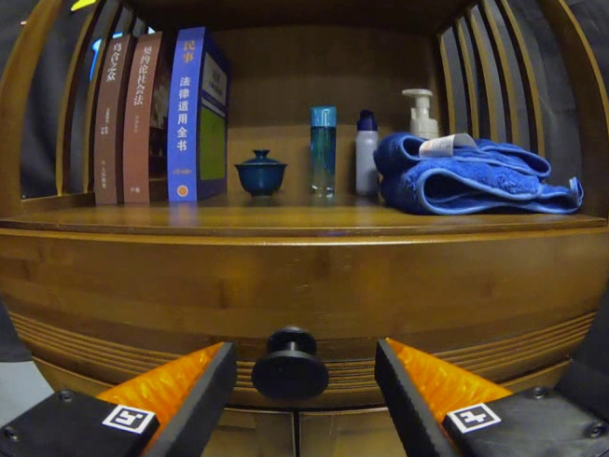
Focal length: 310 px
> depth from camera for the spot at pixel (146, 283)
0.159 m.
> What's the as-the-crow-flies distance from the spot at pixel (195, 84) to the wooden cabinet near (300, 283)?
0.309 m.
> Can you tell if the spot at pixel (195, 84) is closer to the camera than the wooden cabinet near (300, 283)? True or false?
False.
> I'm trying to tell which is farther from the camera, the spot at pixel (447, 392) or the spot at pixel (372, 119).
The spot at pixel (372, 119).
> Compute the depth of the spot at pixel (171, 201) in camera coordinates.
0.344 m.
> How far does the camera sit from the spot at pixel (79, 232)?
0.163 m.
